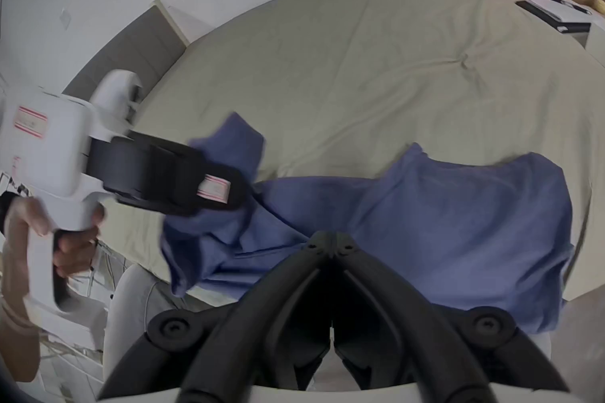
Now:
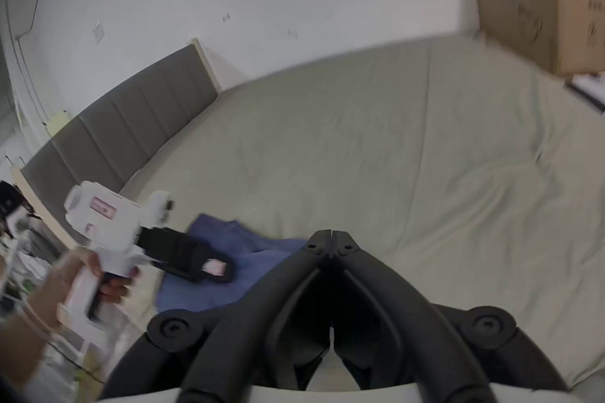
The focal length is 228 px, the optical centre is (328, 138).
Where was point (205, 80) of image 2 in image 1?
[172, 37]
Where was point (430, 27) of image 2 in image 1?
out of view
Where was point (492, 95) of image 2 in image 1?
[428, 10]
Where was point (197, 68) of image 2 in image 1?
[163, 27]
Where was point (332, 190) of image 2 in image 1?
[260, 104]
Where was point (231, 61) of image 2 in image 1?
[195, 14]
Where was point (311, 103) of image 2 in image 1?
[260, 38]
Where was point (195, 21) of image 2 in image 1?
out of view
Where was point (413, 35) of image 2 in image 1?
out of view
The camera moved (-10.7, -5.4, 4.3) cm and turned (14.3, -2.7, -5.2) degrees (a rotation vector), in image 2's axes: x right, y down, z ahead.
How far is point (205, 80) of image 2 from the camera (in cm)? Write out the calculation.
Same point in image 1: (172, 37)
Lens distortion: too large to triangulate
Estimated depth ≈ 119.2 cm
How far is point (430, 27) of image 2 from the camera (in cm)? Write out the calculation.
Same point in image 1: out of view, so can't triangulate
Estimated depth ≈ 92.7 cm
